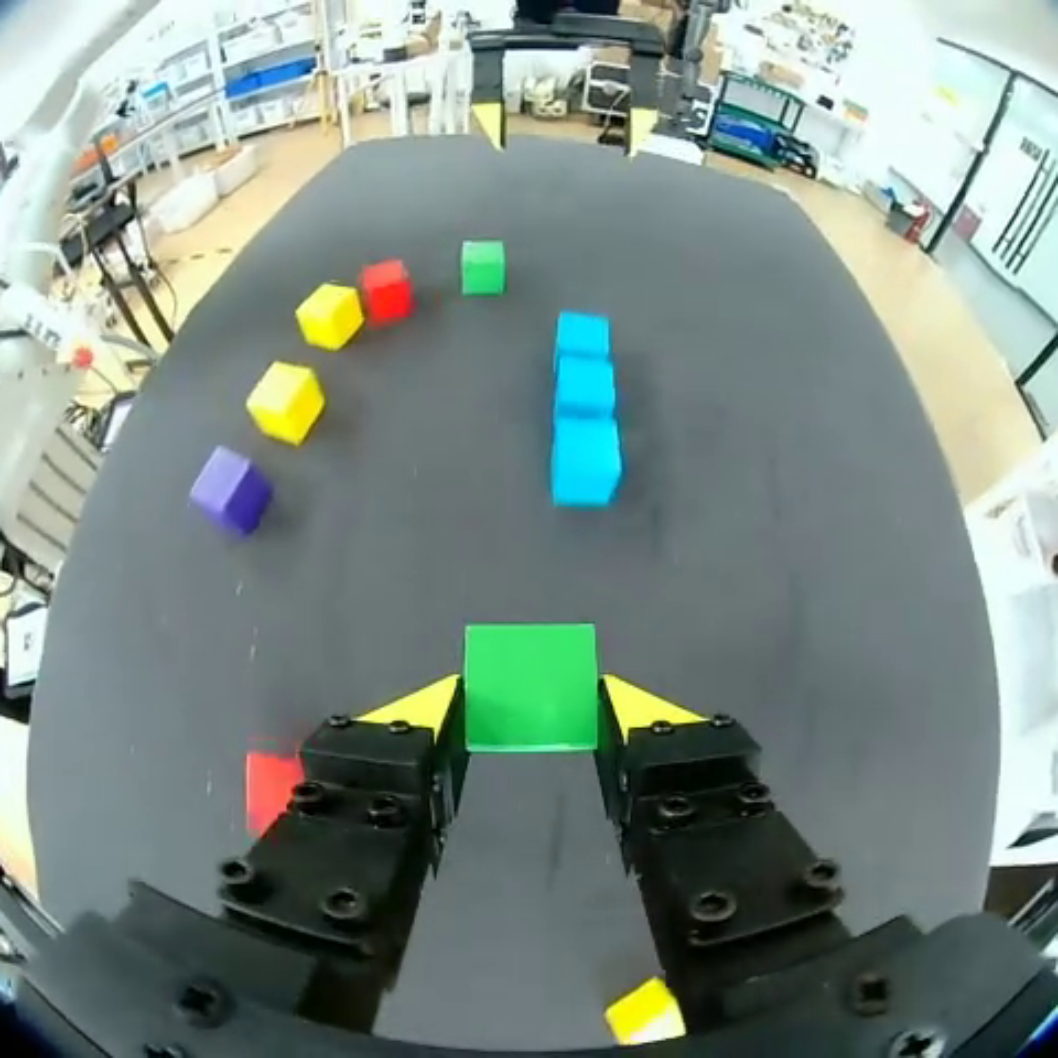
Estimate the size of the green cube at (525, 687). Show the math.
Real span ≈ 2.9 cm
Edge pixels: (463, 687), (596, 687)
Span in the image = 596 − 463 = 133 px
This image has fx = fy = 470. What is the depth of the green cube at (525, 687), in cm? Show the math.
Depth = focal length × real span / span in the image = 470 × 2.9 / 133 = 10.2 cm
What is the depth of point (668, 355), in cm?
30.2
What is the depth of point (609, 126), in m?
2.554
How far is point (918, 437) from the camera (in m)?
0.301
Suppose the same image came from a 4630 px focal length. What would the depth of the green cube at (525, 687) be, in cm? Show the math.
Depth = focal length × real span / span in the image = 4630 × 2.9 / 133 = 101.0 cm
